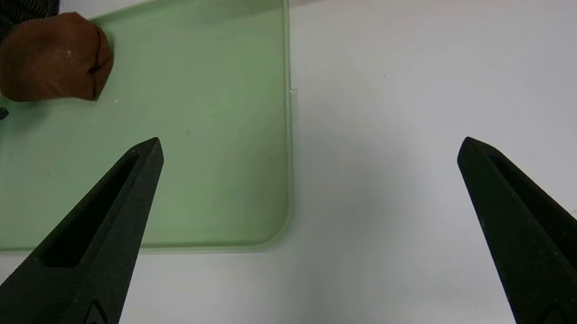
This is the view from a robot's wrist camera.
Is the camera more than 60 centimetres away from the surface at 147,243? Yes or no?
No.

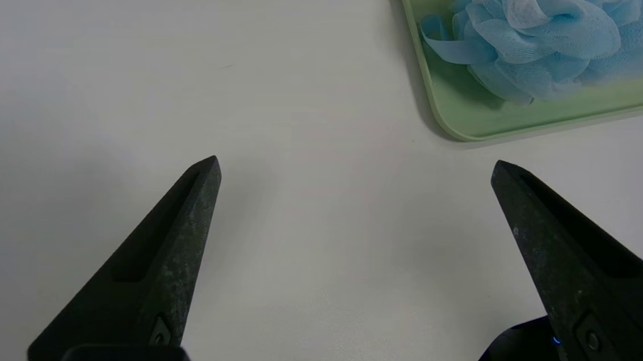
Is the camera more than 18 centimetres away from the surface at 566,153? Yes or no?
Yes.

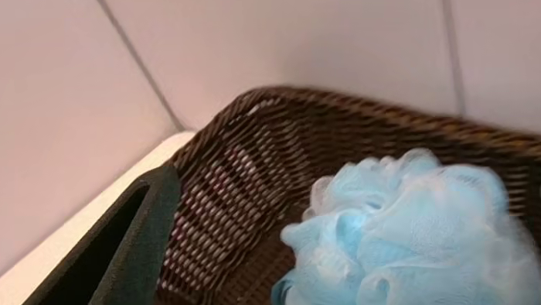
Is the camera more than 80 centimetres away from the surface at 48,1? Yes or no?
No.

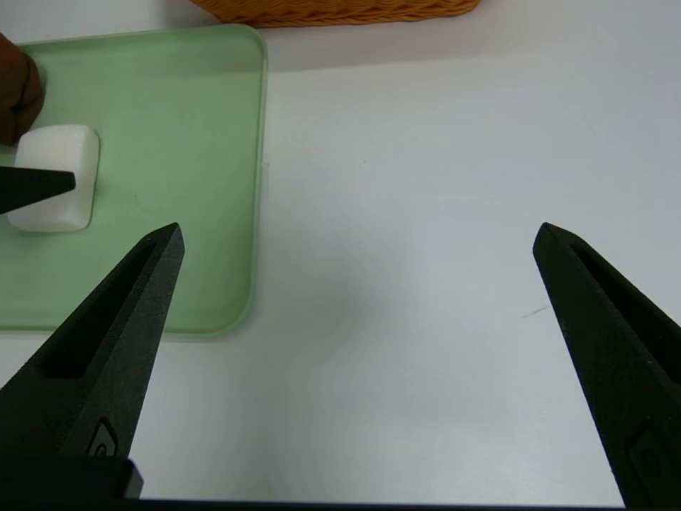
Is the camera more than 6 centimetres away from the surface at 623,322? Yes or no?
Yes.

